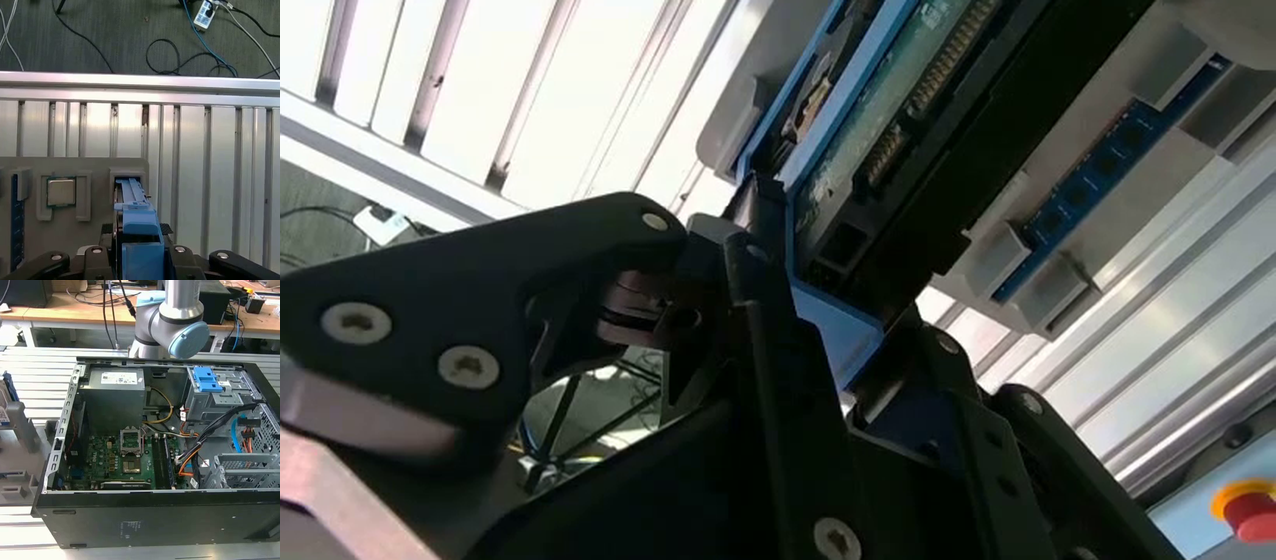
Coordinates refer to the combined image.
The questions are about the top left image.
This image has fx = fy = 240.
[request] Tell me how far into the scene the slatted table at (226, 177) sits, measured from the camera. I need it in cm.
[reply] 31.1 cm
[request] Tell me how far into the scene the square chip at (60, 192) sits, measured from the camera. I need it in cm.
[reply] 27.3 cm
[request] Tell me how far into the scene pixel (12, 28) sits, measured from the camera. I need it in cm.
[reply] 112.1 cm
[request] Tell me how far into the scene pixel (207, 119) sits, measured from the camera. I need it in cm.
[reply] 31.6 cm
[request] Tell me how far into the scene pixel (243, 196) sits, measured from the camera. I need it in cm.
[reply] 31.2 cm
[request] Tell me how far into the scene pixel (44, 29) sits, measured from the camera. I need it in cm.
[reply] 113.3 cm
